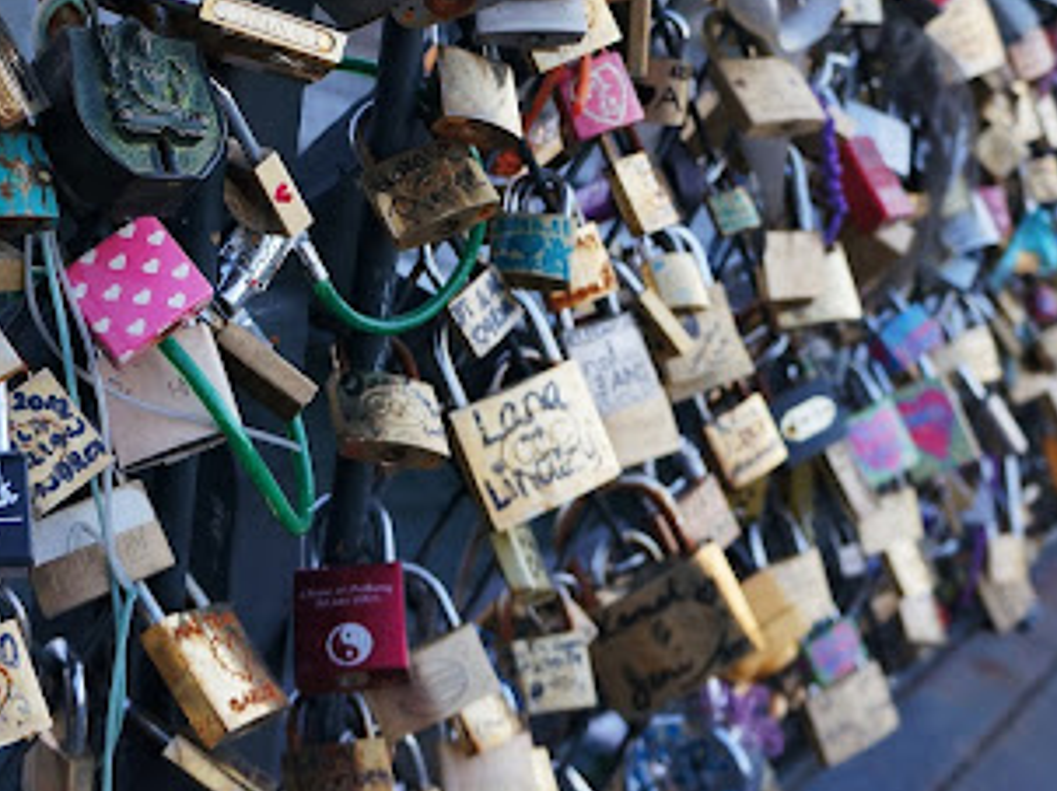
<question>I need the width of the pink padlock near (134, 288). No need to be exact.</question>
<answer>Roughly 32 mm</answer>
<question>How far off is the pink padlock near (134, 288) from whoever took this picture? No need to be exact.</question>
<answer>Roughly 631 mm</answer>
